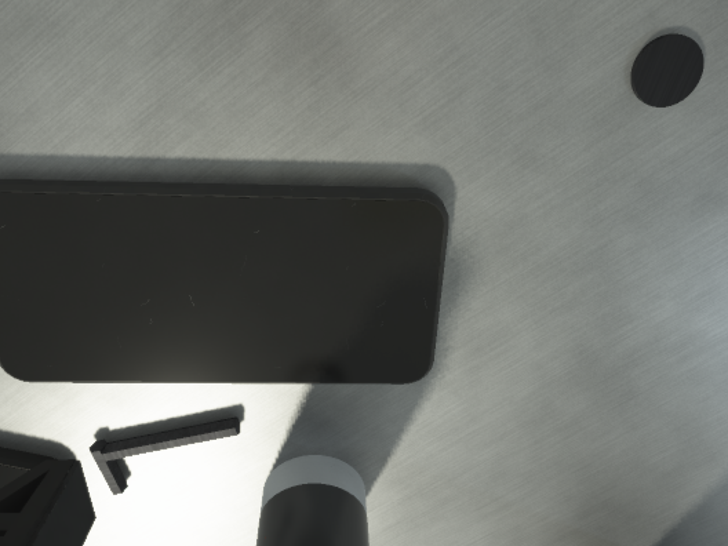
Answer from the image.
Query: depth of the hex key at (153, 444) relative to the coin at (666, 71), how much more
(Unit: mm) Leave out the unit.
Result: 49
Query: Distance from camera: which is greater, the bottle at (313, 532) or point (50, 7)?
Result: bottle at (313, 532)
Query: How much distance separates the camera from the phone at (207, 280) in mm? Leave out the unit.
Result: 204
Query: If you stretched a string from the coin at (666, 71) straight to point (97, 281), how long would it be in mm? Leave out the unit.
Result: 187
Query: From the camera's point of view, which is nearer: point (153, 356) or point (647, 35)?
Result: point (647, 35)
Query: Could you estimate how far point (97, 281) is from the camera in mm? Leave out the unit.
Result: 202
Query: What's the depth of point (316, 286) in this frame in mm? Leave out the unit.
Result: 207
